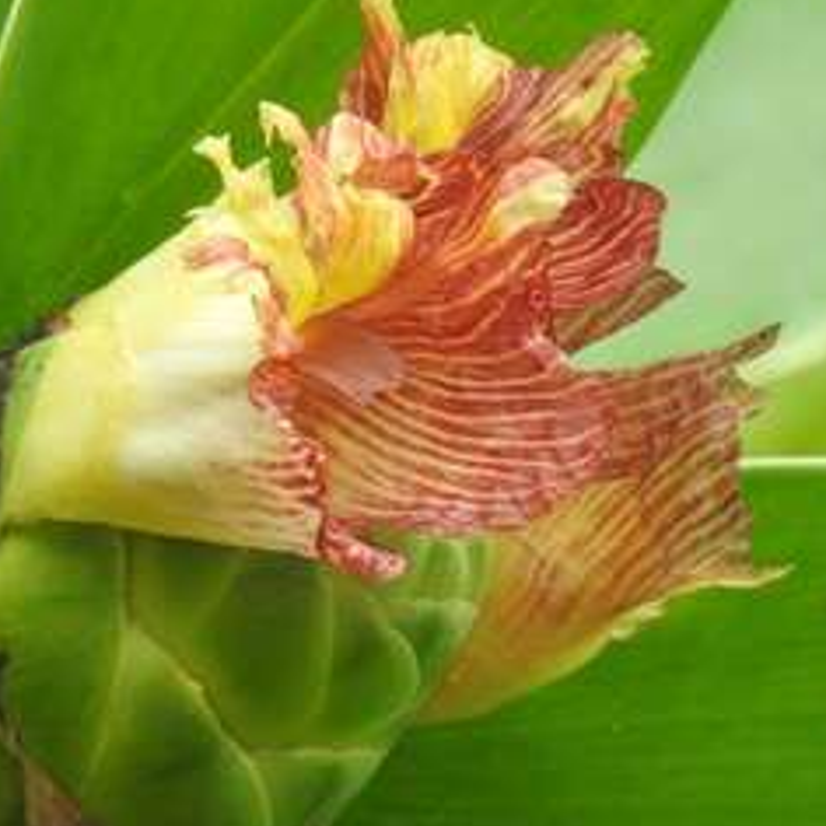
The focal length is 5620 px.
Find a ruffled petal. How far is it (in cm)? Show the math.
Pixel: (603, 568)
Edges: (421, 719), (736, 456)
Size in pixels = sqrt((736 - 421)**2 + (719 - 456)**2) = 410 px
Real size ~ 3.3 cm
Depth = focal length * real size / size in pixels = 5620 * 3.3 / 410 = 45.2 cm
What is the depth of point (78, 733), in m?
0.435
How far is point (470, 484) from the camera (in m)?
0.432
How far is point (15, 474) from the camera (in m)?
0.438
